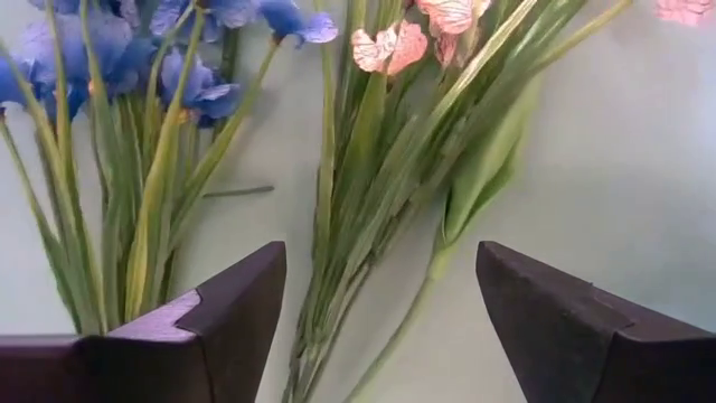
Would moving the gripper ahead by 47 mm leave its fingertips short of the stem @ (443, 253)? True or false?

false

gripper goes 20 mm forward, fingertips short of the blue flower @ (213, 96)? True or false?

true

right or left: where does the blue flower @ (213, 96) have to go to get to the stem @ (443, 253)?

right

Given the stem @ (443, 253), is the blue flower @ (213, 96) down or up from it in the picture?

up

